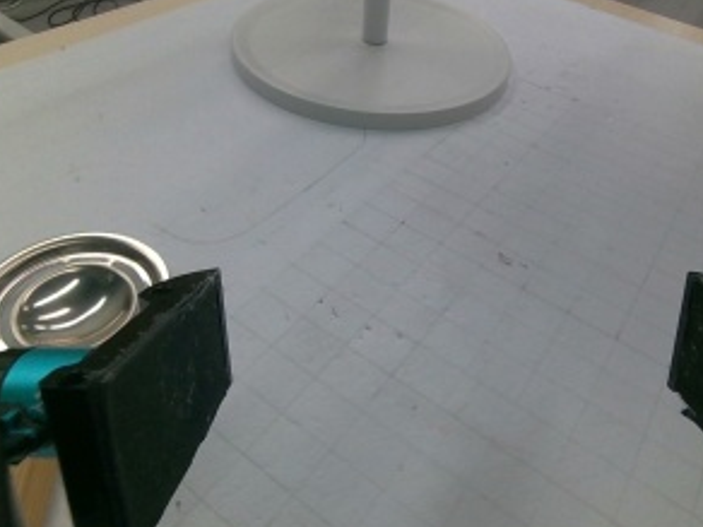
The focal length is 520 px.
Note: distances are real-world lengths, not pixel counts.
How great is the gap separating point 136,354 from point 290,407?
5.50 inches

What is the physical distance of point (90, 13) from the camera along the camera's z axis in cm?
176.4

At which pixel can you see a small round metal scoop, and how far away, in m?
[63, 299], 0.218 m

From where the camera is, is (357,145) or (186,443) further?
(357,145)

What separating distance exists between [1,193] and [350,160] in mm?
181

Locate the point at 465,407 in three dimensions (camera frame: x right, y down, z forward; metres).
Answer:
(0.045, 0.057, 0.203)

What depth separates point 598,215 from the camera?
286 mm

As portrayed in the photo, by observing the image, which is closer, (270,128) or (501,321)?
(501,321)

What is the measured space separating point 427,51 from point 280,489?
323 millimetres

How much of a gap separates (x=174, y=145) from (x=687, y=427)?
0.970 ft

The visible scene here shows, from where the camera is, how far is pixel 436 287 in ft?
0.802

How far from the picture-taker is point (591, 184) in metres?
0.306

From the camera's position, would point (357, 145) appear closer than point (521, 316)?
No

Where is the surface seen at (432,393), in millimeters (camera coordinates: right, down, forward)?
(33, 52, 207)

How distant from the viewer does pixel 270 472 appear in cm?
18.4

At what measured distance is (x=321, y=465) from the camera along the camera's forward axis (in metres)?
0.186

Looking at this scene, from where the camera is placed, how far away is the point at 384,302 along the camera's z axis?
0.781 ft

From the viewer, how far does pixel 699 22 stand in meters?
2.018
